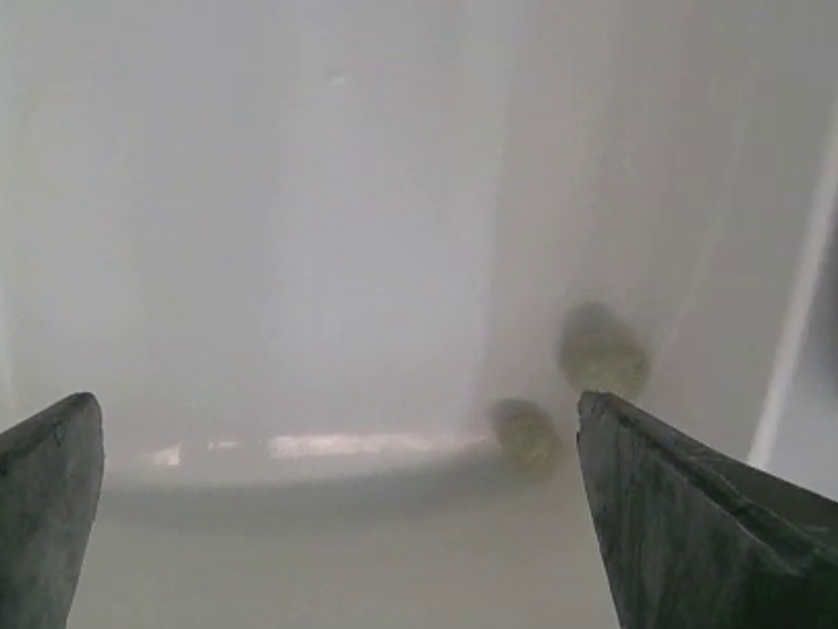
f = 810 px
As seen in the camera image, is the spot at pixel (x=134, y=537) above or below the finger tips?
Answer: In the camera image, the spot at pixel (x=134, y=537) is below the finger tips.
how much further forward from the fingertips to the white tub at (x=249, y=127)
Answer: Roughly 18.4 centimetres ahead of the tips.
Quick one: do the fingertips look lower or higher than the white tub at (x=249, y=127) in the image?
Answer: In the image, the fingertips appear lower than the white tub at (x=249, y=127).
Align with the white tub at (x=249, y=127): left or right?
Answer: Confirmed: left.
